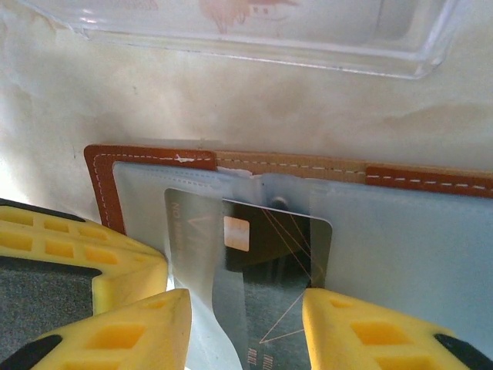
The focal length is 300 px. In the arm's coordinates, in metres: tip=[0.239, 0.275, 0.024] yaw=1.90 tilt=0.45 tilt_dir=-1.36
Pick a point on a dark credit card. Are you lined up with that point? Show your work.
Dark credit card: pixel (277, 254)
Spot straight below the gripper: (261, 283)
Error right in the image ≈ 0.005 m
Error up in the image ≈ 0.013 m
Image right, in the arm's axes = (cos(yaw), sin(yaw)) = (cos(1.90), sin(1.90)) = (-0.323, 0.946)
Image up, in the arm's axes = (-sin(yaw), cos(yaw)) = (-0.946, -0.323)
Move = error right × image right + error up × image up = 0.005 × (-0.323, 0.946) + 0.013 × (-0.946, -0.323) = (-0.014, 0.001) m
Target = tip + move = (0.239, 0.275) + (-0.014, 0.001) = (0.225, 0.276) m
Length of the move = √((-0.014)² + 0.001²) = 0.014 m
Lined up (within 0.02 m)? 0.014 < 0.02, so yes
